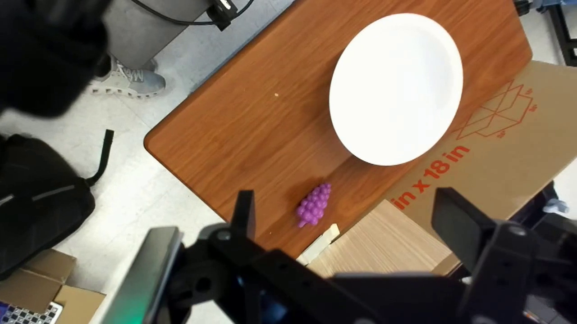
Q: At which pixel can you see the table, and how far away, in mm?
A: (x=253, y=126), 497 mm
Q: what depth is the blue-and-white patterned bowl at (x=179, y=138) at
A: Not in view
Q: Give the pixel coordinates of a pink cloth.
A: Not in frame
Q: Do you have the white dish in sight?
A: Yes
